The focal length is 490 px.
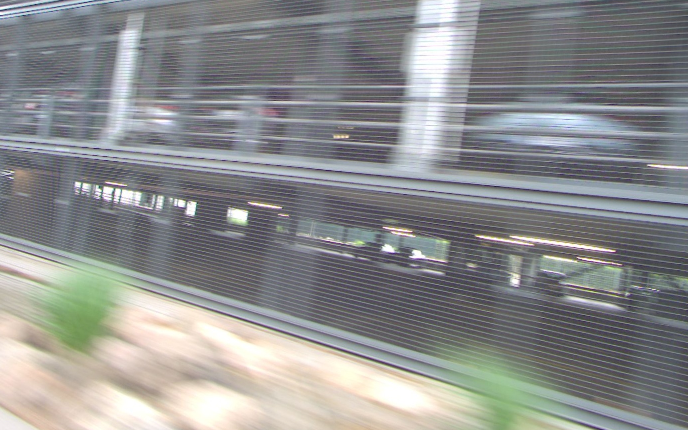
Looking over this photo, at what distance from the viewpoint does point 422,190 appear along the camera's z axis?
17.2 feet

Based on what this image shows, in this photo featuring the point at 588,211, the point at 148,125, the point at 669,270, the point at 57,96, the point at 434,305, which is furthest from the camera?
the point at 434,305

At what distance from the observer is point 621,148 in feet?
17.9

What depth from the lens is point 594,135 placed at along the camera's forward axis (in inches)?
190

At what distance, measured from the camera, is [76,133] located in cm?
836

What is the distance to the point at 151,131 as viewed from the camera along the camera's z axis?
9.06 metres

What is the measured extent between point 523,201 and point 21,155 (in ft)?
29.4

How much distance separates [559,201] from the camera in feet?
15.2

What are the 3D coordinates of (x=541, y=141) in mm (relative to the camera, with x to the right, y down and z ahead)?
(1887, -676, 4781)

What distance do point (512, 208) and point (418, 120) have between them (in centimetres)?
139

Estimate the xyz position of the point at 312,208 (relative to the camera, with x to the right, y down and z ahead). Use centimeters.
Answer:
(-39, -9, 600)

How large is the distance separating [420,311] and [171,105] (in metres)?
8.28

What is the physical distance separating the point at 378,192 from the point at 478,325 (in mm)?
7919

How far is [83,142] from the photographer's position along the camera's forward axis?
8.44m

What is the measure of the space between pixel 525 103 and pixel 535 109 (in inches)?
6.1

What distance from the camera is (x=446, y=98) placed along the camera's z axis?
17.2 ft

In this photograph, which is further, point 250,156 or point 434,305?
point 434,305

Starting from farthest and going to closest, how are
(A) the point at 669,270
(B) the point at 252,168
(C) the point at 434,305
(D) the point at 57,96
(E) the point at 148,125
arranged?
(C) the point at 434,305 > (D) the point at 57,96 > (E) the point at 148,125 > (B) the point at 252,168 > (A) the point at 669,270

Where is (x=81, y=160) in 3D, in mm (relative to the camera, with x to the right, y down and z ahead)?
(-4816, -960, 8874)

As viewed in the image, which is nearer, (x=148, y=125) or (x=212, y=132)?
(x=212, y=132)

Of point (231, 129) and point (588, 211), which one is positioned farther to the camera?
point (231, 129)

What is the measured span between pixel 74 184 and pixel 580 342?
11.7 metres

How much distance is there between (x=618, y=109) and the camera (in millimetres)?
4724
